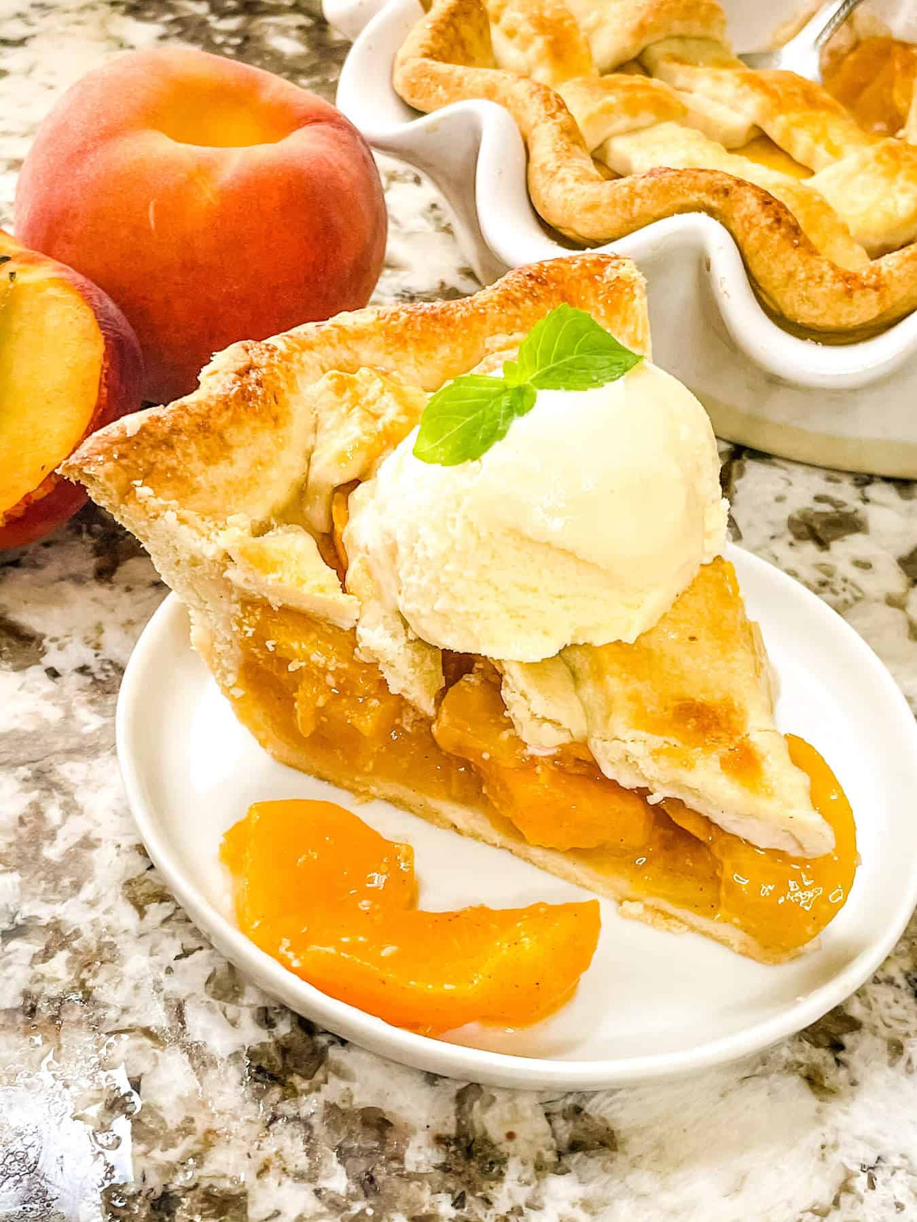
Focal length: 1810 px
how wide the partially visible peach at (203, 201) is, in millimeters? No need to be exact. 66 millimeters
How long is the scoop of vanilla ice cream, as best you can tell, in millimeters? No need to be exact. 53 millimeters
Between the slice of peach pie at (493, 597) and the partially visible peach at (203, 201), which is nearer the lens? The slice of peach pie
